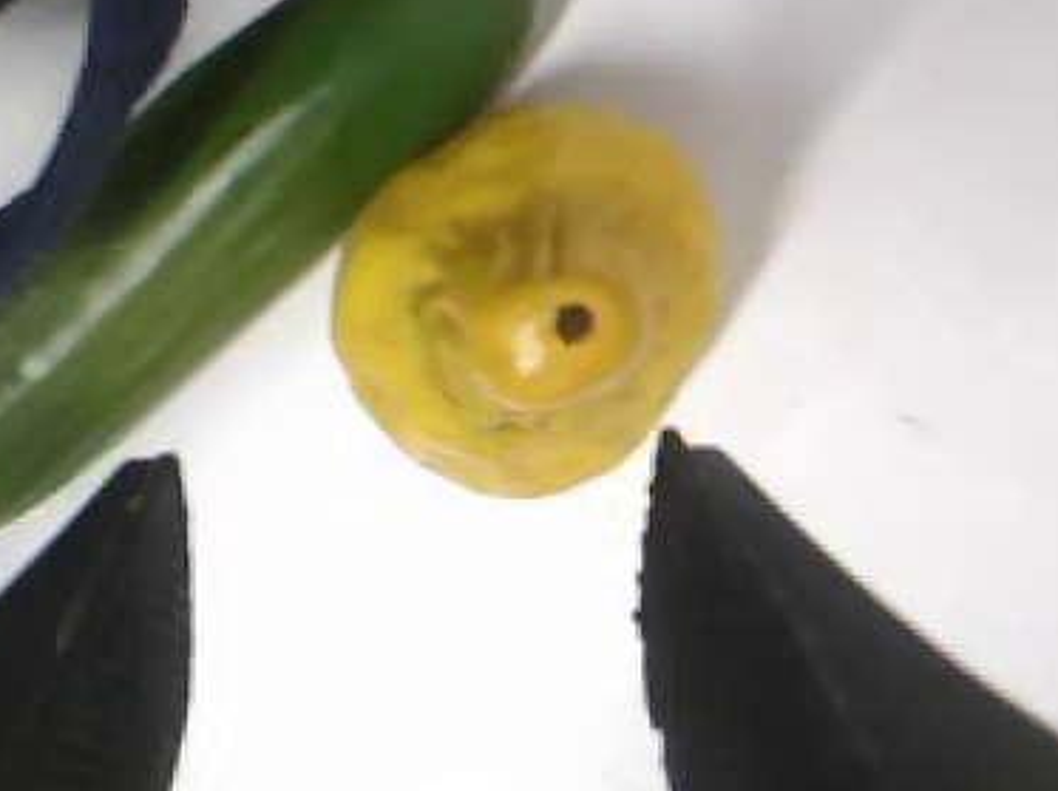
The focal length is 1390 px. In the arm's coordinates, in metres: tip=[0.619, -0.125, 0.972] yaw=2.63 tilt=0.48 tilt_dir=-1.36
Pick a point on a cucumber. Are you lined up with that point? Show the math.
Cucumber: at (259, 154)
Where the gripper would land: (605, 368)
Offset right in the picture ≈ -0.071 m
Offset up in the picture ≈ 0.032 m
Picture right, in the arm's axes = (cos(yaw), sin(yaw)) = (cos(2.63), sin(2.63)) = (-0.872, 0.490)
Picture up, in the arm's axes = (-sin(yaw), cos(yaw)) = (-0.490, -0.872)
Move = offset right × picture right + offset up × picture up = -0.071 × (-0.872, 0.490) + 0.032 × (-0.490, -0.872) = (0.046, -0.063) m
Goal = tip + move = (0.619, -0.125) + (0.046, -0.063) = (0.665, -0.188) m
Length of the move = √(0.046² + (-0.063)²) = 0.078 m
Lined up (within 0.02 m)? 0.078 ≥ 0.02, so no
